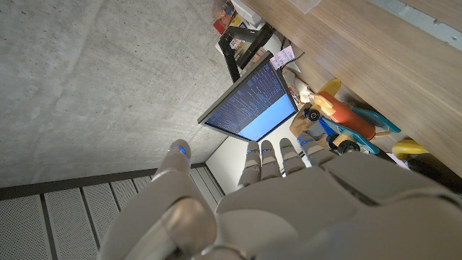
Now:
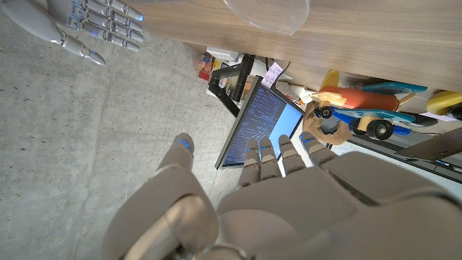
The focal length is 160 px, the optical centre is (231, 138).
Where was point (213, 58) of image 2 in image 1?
[234, 13]
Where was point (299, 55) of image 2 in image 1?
[314, 49]
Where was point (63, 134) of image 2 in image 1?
[48, 15]
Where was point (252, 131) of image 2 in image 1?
[243, 104]
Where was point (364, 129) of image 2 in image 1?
[337, 145]
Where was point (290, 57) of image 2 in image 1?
[306, 47]
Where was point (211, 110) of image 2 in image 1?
[214, 67]
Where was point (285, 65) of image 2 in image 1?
[298, 53]
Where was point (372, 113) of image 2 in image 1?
[350, 133]
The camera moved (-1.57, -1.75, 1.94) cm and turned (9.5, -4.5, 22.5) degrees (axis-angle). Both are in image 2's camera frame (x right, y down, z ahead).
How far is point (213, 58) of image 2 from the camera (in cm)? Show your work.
In image 1: (234, 13)
Lens distortion: small, but non-square pixels can throw off triangulation
Depth ≈ 98.6 cm
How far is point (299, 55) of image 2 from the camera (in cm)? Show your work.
In image 1: (314, 49)
Lens distortion: small, but non-square pixels can throw off triangulation
Depth ≈ 43.2 cm
